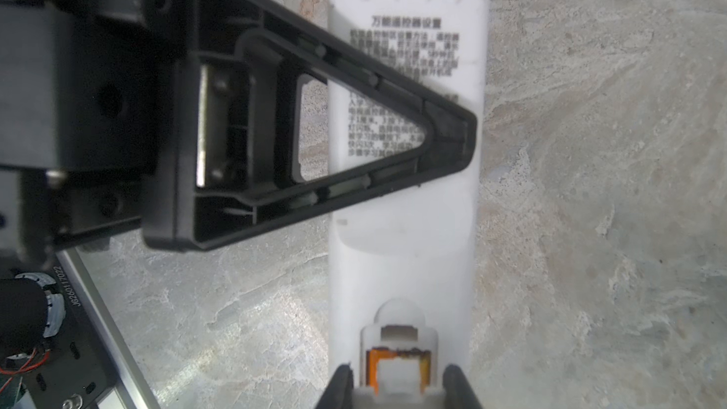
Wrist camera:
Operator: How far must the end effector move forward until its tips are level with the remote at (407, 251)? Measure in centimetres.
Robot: 2.4 cm from the fingertips.
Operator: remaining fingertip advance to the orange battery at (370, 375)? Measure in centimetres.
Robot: The orange battery at (370, 375) is 0.8 cm ahead.
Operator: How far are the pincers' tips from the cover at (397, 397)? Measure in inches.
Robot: Distance is 0.3 in.
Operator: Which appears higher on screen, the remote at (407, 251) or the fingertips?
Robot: The remote at (407, 251) is higher in the frame.
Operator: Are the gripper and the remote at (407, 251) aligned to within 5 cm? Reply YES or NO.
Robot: YES
